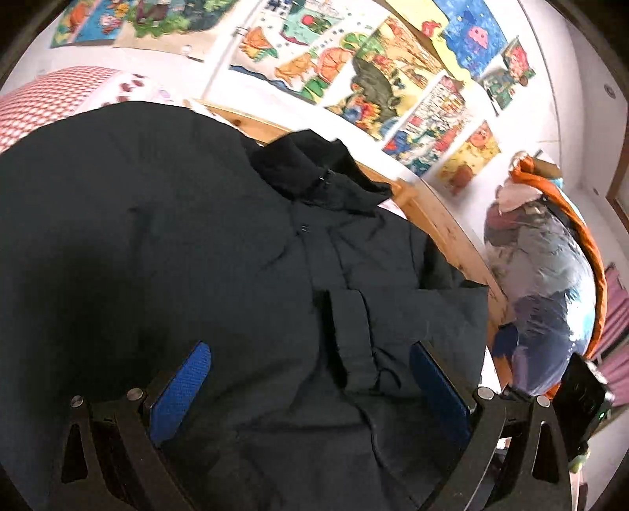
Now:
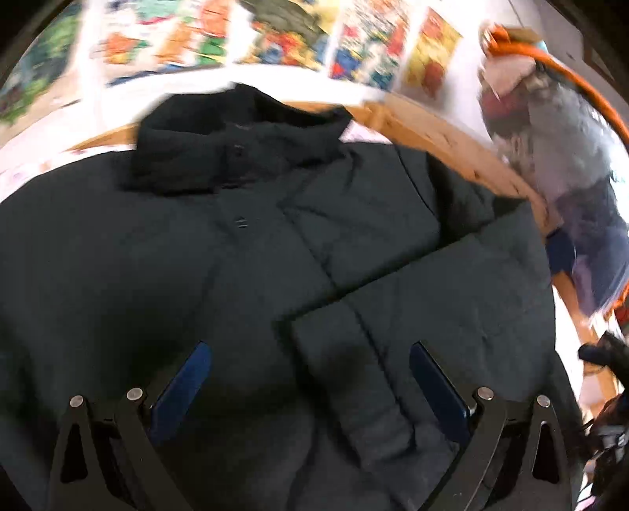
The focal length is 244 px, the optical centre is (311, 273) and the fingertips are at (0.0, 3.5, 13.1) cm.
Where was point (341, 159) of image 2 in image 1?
[372, 217]
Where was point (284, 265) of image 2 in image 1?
[325, 263]
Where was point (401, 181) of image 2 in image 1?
[404, 246]
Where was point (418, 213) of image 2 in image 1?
[408, 270]
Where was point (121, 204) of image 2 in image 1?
[247, 175]
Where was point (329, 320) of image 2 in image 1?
[349, 297]
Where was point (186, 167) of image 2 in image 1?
[295, 178]
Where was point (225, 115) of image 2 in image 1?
[325, 158]
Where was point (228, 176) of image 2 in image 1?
[309, 196]
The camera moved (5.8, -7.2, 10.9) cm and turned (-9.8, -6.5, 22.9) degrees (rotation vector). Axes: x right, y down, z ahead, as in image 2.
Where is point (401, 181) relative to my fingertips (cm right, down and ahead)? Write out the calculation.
Same point in image 1: (404, 246)
Lens distortion: too large to triangulate
Depth: about 26.6 cm
Right of the camera: about 10.9 cm
Down from the camera: about -11.2 cm
Offset = (right, down, depth) - fingertips = (10.9, -11.2, 26.6) - (0.0, 3.5, 13.1) = (10.9, -14.7, 13.5) cm
Is that point where the fingertips would close? no
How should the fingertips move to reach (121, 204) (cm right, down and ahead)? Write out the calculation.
Same point in image 1: (247, 175)
Lens distortion: too large to triangulate
Depth: about 14.4 cm
Right of the camera: about -15.1 cm
Down from the camera: about -5.5 cm
Offset = (right, down, depth) - fingertips = (-15.1, -5.5, 14.4) - (0.0, 3.5, 13.1) = (-15.1, -9.0, 1.3) cm
Is that point where the fingertips would close? no
